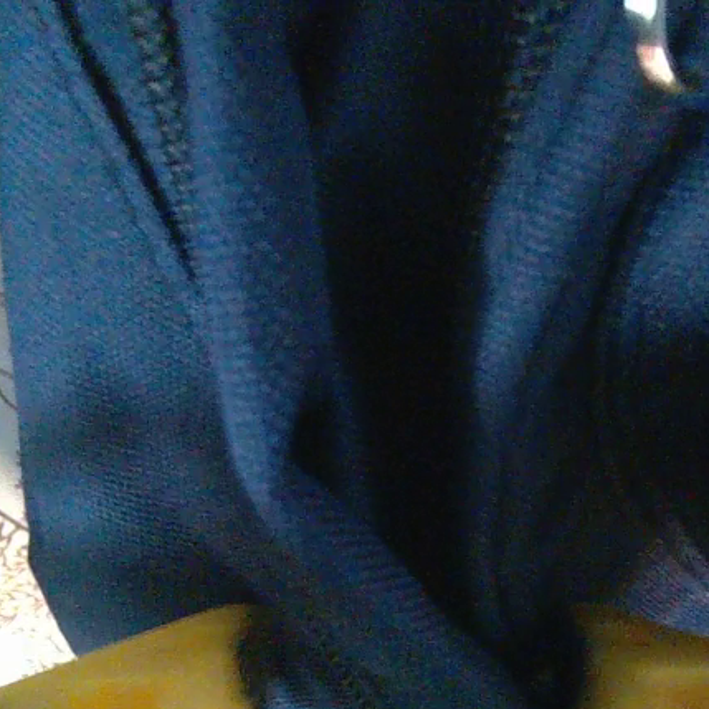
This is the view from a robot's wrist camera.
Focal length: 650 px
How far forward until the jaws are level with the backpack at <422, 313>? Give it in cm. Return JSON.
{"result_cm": 2.1}

